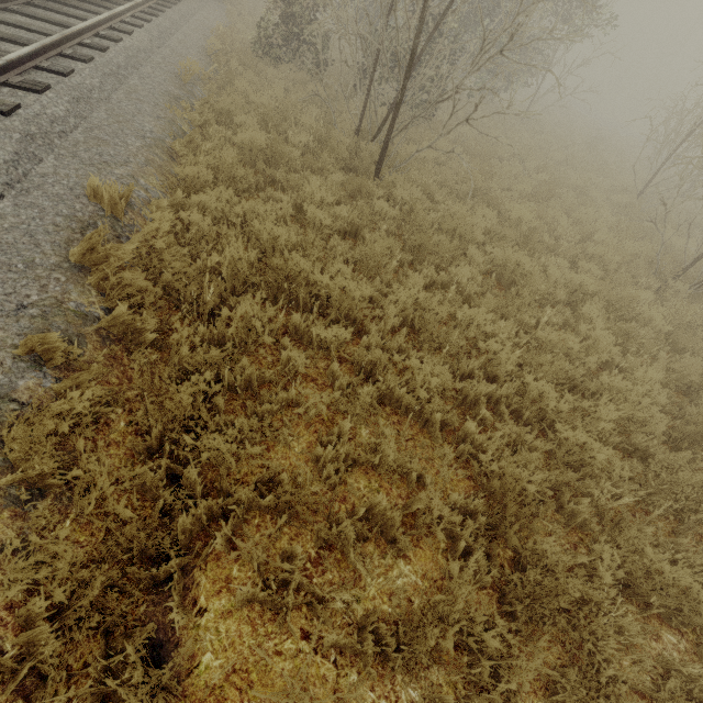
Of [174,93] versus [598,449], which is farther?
[174,93]

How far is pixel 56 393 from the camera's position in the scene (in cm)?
269

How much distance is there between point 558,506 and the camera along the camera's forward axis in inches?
141

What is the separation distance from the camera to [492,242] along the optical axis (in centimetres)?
709

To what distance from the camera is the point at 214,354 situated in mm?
3203

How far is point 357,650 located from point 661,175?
2358 centimetres

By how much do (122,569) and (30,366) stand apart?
1642 millimetres

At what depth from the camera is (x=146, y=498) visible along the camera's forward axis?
8.86 feet

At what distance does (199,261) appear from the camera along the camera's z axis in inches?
164

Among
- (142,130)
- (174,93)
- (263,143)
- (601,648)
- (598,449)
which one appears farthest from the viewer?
(174,93)

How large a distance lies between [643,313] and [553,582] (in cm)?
603

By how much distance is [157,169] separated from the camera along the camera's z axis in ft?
17.0

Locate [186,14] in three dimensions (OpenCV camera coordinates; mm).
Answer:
(-5633, -11471, 11977)

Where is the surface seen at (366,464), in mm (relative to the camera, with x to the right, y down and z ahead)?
(134, 1015, 3170)

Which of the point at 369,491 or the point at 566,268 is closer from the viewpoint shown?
the point at 369,491

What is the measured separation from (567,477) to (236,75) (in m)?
11.9

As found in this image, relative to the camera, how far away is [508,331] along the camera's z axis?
16.3 ft

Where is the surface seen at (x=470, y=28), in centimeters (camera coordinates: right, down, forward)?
(415, -1127, 1225)

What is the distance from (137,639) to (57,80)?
7725 millimetres

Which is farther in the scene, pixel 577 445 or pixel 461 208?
pixel 461 208

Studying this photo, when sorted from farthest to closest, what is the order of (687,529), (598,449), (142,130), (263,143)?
(263,143)
(142,130)
(687,529)
(598,449)

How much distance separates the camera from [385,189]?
6.98 meters

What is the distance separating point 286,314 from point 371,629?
10.8ft
